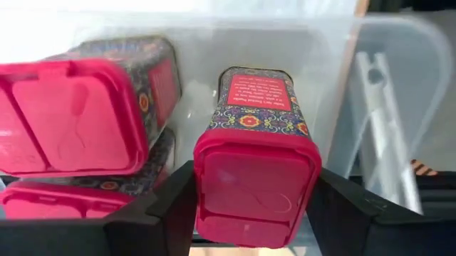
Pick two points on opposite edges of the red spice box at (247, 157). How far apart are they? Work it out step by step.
Real span ≈ 4.6 cm
Endpoints: (193, 153), (321, 163)
Span in pixels = √((321 − 193)² + (163 − 153)²) = 128 px
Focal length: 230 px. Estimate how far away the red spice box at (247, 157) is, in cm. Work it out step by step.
Distance = focal length × real span ÷ span in pixels = 230 × 4.6 ÷ 128 = 8.3 cm
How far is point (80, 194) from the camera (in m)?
0.108
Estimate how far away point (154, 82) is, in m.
0.119
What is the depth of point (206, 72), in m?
0.169
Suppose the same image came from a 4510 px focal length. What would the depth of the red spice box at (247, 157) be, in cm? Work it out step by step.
Distance = focal length × real span ÷ span in pixels = 4510 × 4.6 ÷ 128 = 162.1 cm
